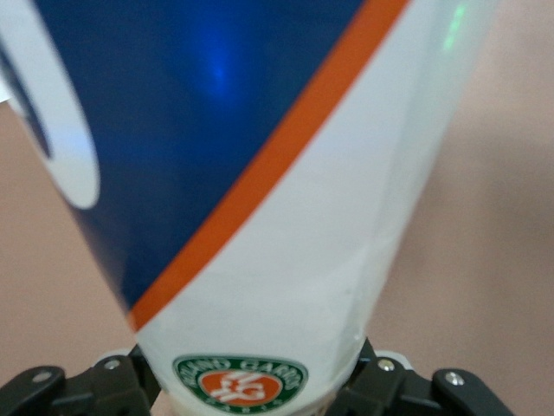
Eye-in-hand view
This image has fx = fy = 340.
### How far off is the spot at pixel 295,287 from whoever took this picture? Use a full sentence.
From the lens, the spot at pixel 295,287 is about 68 millimetres away.

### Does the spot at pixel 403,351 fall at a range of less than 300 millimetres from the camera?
Yes.

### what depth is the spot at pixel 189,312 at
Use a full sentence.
The picture puts the spot at pixel 189,312 at a depth of 72 millimetres.

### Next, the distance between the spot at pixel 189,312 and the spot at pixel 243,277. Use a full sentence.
Between the spot at pixel 189,312 and the spot at pixel 243,277, the distance is 17 millimetres.

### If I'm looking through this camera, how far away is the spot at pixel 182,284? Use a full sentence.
The range from the camera to the spot at pixel 182,284 is 67 millimetres.

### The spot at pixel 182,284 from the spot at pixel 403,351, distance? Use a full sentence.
The distance separating the spot at pixel 182,284 and the spot at pixel 403,351 is roughly 170 millimetres.

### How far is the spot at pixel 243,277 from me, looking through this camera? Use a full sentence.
Relative to the camera, the spot at pixel 243,277 sits at a depth of 65 millimetres.

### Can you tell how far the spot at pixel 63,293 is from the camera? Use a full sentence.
The distance between the lens and the spot at pixel 63,293 is 215 millimetres.

